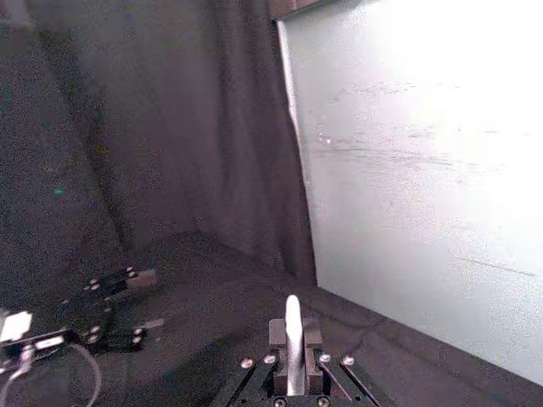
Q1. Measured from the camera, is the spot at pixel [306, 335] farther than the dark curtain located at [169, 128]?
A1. Nope

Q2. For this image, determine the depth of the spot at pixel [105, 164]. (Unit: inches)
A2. Around 29.5 in.

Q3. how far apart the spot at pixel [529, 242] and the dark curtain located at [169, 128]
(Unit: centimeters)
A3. About 75.8 cm apart.

